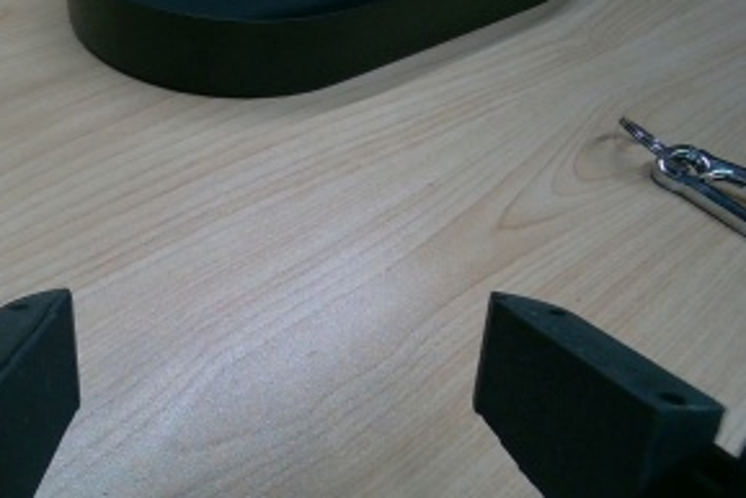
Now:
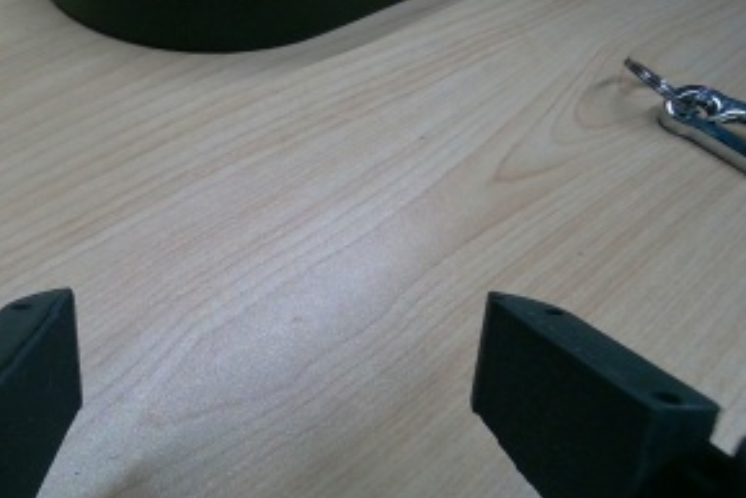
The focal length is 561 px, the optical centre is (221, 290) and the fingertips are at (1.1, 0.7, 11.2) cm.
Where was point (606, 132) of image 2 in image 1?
[603, 185]
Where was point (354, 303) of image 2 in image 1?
[367, 339]
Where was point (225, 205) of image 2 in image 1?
[246, 243]
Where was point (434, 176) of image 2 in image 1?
[442, 222]
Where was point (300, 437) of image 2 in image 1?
[316, 466]
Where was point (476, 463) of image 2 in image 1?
[481, 495]
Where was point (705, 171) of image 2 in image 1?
[696, 225]
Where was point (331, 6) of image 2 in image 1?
[346, 56]
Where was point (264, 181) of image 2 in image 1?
[283, 222]
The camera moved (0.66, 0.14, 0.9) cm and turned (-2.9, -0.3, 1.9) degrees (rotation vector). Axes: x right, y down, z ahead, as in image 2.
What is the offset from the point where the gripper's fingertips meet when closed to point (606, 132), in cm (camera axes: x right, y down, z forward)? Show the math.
Match in image 1: (603, 185)
Lens distortion: small, but there's too little parallax to triangulate reliably
Depth by eye ≈ 18.6 cm
Right of the camera = (x − centre x) × depth / focal length = (606 − 221) × 18.6 / 561 = 12.8 cm
Down from the camera = (y − centre y) × depth / focal length = (132 − 290) × 18.6 / 561 = -5.2 cm
From the fingertips = (right, down, depth) − fingertips = (12.8, -5.2, 18.6) − (1.1, 0.7, 11.2) = (11.7, -5.9, 7.4) cm
Would closing now pinch that exact spot? no
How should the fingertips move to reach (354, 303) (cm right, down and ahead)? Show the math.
Match in image 1: (367, 339)
Lens distortion: small
With the camera's turn undone = (367, 339) rotated by (2.9, 0.3, -1.9) degrees = (371, 306)
Parallax in x = 371 − 354 = 17 px
Pixels from centre = 371 − 221 = 150 px
Depth = (focal length × move right − pixels from centre × move ahead) / parallax = (561 × 0.66 − 150 × 0.9) / 17 = (370.26 − 135) / 17 = 235.26 / 17 = 13.8 cm
Right of the camera = (x − centre x) × depth / focal length = (354 − 221) × 13.8 / 561 = 3.3 cm
Down from the camera = (y − centre y) × depth / focal length = (303 − 290) × 13.8 / 561 = 0.3 cm
From the fingertips = (right, down, depth) − fingertips = (3.3, 0.3, 13.8) − (1.1, 0.7, 11.2) = (2.2, -0.4, 2.6) cm
Would closing now pinch that exact spot? no
